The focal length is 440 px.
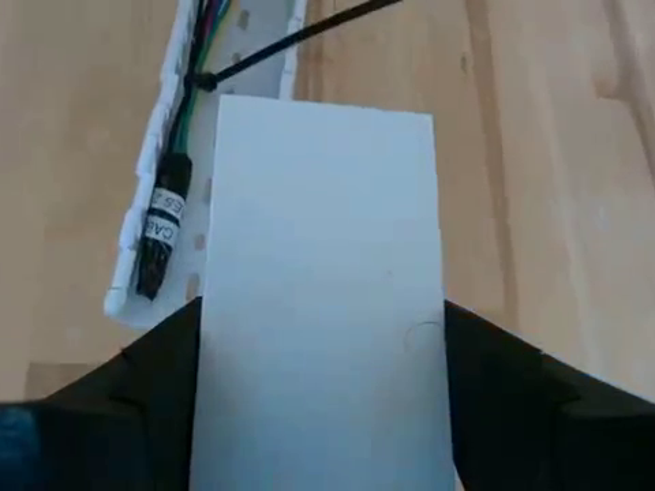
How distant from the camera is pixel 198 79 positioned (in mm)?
214

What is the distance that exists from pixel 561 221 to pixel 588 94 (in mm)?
95

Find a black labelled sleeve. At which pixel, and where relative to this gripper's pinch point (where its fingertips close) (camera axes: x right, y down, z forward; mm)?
[164, 217], offset (-67, -30, 69)

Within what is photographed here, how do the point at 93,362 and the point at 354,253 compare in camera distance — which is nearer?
the point at 354,253

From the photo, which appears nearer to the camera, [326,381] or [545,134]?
[326,381]

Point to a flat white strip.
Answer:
(317,246)

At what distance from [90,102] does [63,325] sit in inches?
4.03

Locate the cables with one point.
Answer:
[199, 40]

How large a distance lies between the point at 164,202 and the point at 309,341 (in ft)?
0.398

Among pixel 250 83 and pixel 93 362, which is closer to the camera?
pixel 93 362

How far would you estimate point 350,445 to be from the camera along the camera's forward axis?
8.1cm

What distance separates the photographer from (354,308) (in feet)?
0.288

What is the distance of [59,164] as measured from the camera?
0.604ft

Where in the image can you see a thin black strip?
[313,30]

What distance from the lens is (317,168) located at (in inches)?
3.72

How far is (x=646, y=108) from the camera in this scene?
0.307 meters

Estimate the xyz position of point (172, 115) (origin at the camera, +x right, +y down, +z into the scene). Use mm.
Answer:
(-73, -61, 202)

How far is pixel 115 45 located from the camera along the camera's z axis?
20.6 centimetres

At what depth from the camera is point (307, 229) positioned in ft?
0.296

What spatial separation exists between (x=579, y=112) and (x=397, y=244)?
0.831 ft

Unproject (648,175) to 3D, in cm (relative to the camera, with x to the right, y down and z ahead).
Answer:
(19.7, -4.3, 29.1)
